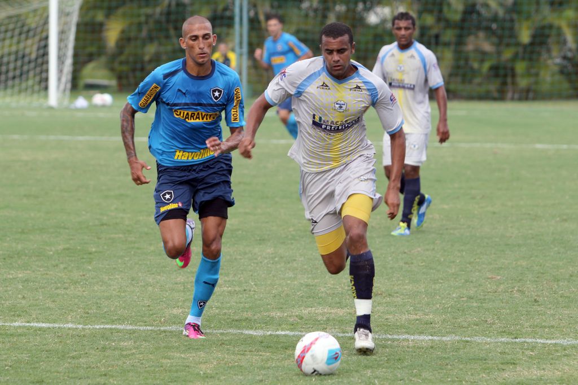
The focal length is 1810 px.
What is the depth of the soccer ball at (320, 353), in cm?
973.4
